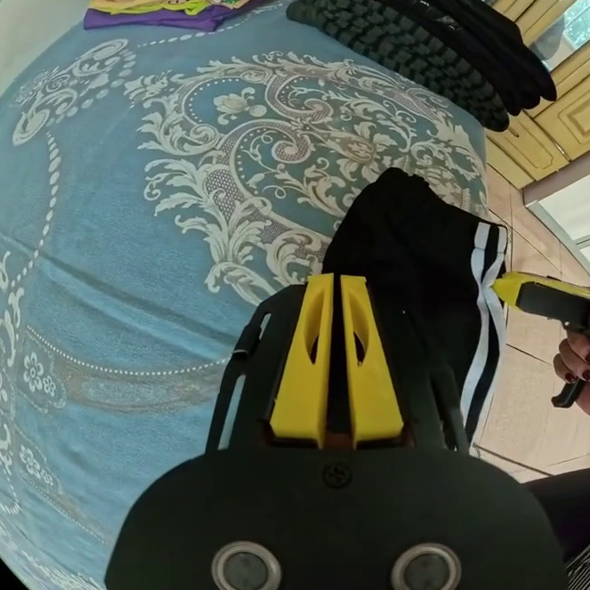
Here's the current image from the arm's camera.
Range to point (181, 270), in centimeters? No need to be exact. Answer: 17 cm
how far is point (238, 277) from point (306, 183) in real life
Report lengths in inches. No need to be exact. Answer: 4 in
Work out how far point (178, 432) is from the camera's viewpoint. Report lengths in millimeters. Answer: 156 mm
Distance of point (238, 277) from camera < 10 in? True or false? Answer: true
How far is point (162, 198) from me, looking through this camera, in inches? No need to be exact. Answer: 7 in
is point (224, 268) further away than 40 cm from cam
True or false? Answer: false
